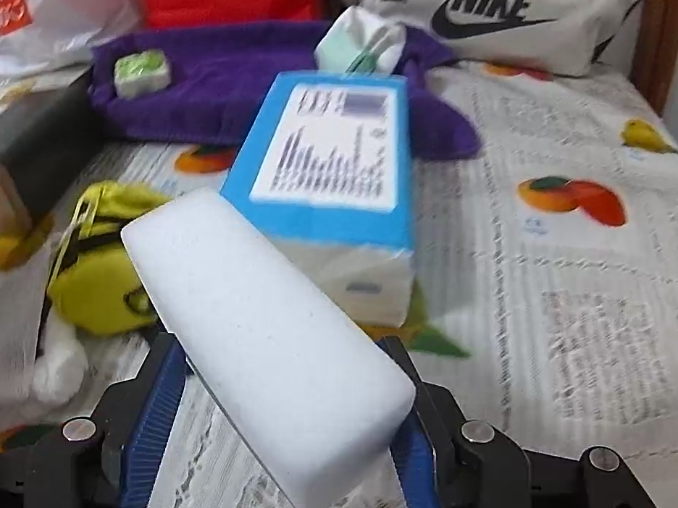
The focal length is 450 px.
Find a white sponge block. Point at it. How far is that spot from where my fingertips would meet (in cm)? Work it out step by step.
Where the fingertips would meet: at (282, 354), depth ≈ 12.9 cm
White sponge block: at (315, 400), depth ≈ 8.4 cm
Forward = object depth − fingertip depth = 8.4 − 12.9 = -4.5 cm
Right of the fingertips ≈ 0.6 cm
Down from the fingertips ≈ -0.3 cm
Total distance = √(forward² + right² + down²) = √((-4.5)² + 0.6² + (-0.3)²) = 4.5 cm
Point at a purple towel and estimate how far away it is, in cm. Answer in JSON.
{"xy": [227, 70], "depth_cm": 44.6}
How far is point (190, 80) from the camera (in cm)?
43.8
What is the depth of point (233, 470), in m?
0.160
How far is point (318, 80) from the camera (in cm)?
27.6
